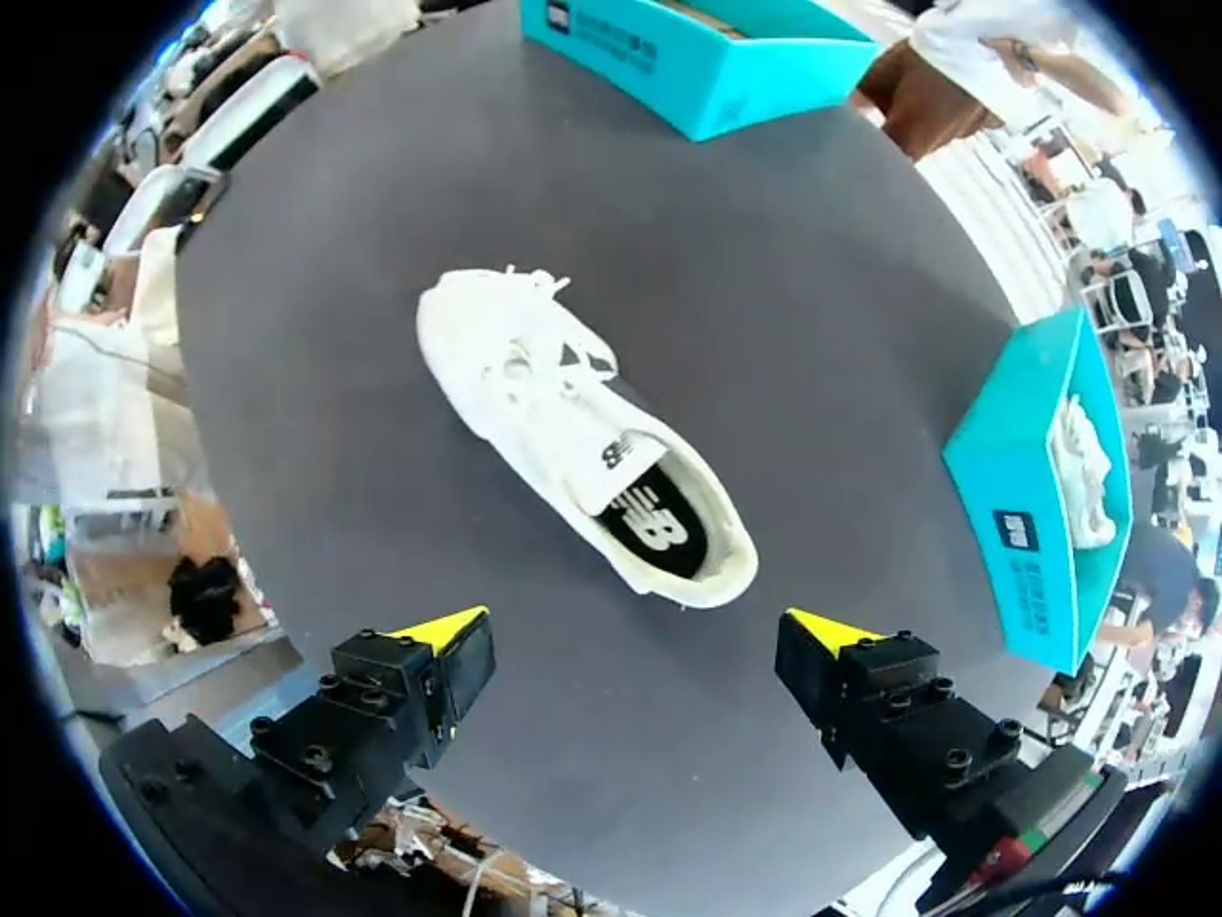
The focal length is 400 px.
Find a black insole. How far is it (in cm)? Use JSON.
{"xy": [652, 516], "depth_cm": 26.3}
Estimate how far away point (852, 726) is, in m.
0.062
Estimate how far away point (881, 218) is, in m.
0.335
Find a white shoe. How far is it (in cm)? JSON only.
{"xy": [527, 377], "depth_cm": 21.5}
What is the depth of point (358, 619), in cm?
27.8
